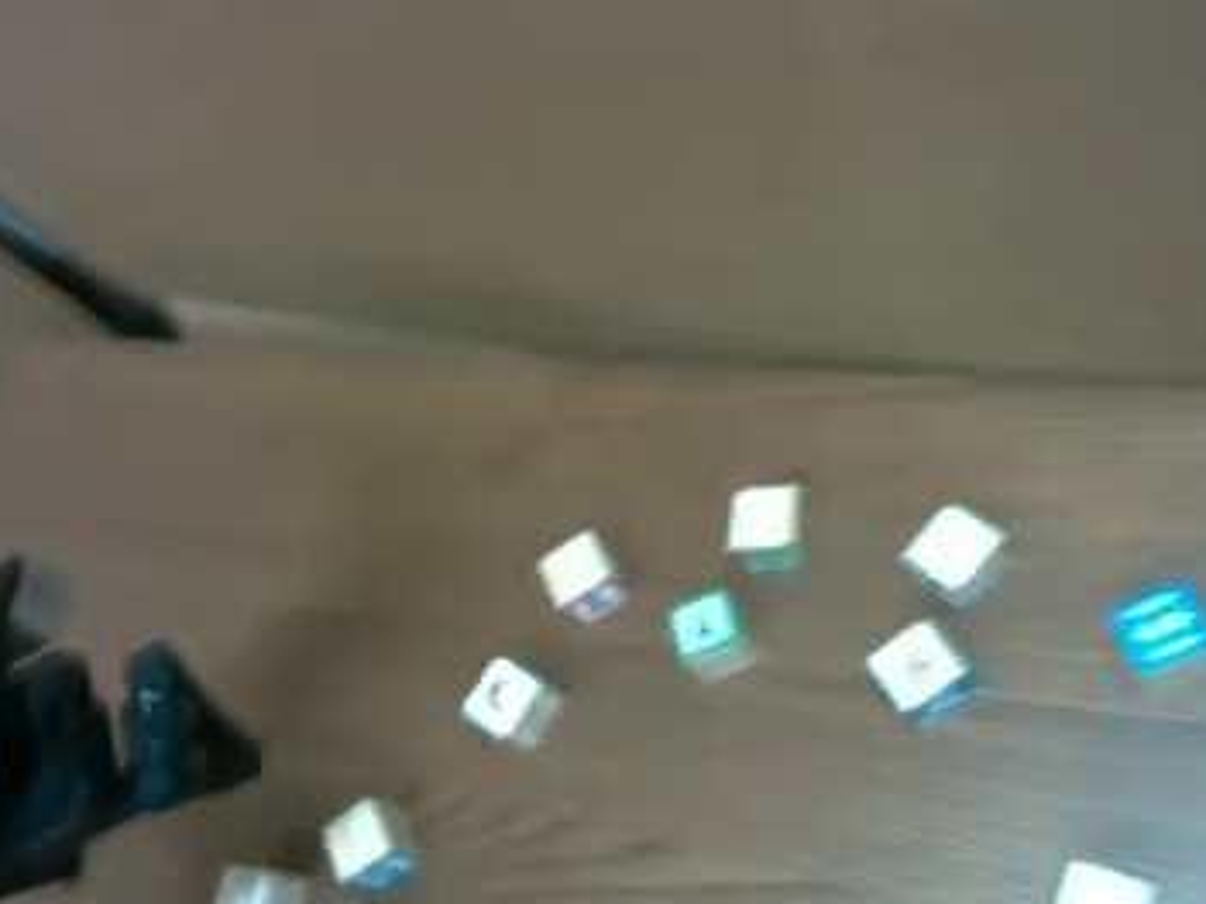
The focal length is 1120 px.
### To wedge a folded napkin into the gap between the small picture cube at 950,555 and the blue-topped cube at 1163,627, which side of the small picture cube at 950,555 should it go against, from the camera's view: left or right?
Right.

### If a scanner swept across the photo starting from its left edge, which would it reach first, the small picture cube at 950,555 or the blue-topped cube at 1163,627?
The small picture cube.

